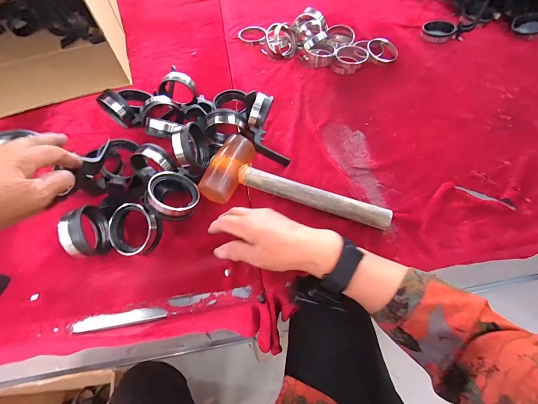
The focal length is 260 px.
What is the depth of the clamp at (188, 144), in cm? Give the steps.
Edges: (182, 125), (200, 172)
True span ≈ 7.9 cm
Span in pixels = √((200 − 182)² + (172 − 125)²) = 50 px
Depth = focal length × true span / span in pixels = 260 × 7.9 / 50 = 41.1 cm
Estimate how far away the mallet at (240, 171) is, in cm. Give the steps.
Edges: (222, 146), (387, 229)
True span ≈ 28.3 cm
Span in pixels = √((387 − 222)² + (229 − 146)²) = 185 px
Depth = focal length × true span / span in pixels = 260 × 28.3 / 185 = 39.8 cm
